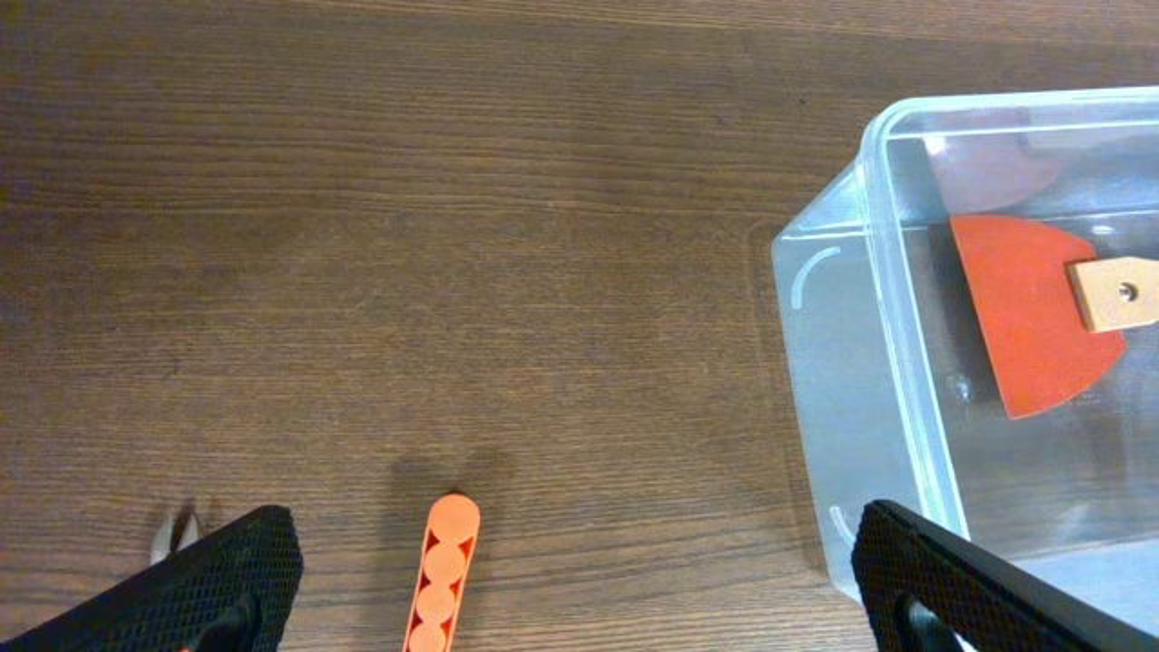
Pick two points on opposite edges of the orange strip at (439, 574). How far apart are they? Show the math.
True span ≈ 1.6 cm
Edges: (421, 571), (464, 579)
Apparent span = sqrt((464 - 421)^2 + (579 - 571)^2) = 44 px
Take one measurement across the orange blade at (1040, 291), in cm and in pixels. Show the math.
True span ≈ 8.9 cm
Edges: (1019, 220), (1071, 397)
Apparent span = sqrt((1071 - 1019)^2 + (397 - 220)^2) = 184 px
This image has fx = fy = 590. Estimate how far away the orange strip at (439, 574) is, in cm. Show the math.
Depth = focal length * true span / apparent span = 590 * 1.6 / 44 = 21.5 cm
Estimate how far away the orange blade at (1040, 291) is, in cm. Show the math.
Depth = focal length * true span / apparent span = 590 * 8.9 / 184 = 28.5 cm
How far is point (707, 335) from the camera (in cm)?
26.9
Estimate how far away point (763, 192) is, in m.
0.288
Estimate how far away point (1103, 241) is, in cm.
29.7
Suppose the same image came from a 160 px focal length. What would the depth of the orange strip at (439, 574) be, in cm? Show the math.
Depth = focal length * true span / apparent span = 160 * 1.6 / 44 = 5.8 cm
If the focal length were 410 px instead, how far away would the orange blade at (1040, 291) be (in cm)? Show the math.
Depth = focal length * true span / apparent span = 410 * 8.9 / 184 = 19.8 cm
